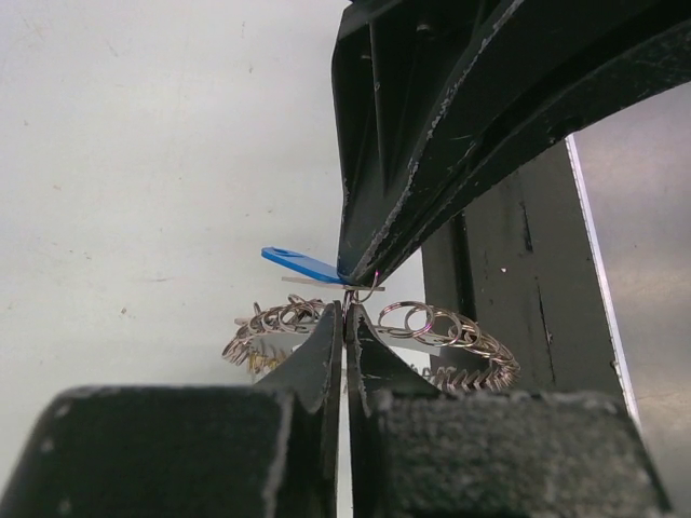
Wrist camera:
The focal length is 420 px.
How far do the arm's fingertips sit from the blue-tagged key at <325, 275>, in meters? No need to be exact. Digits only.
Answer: 0.02
